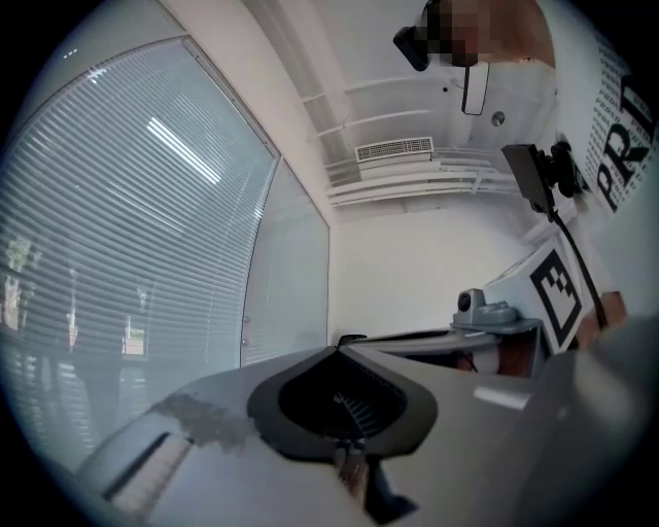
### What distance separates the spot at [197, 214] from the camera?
0.52 m

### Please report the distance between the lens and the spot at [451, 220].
1.98 m

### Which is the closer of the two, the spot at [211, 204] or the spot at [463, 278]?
the spot at [211, 204]

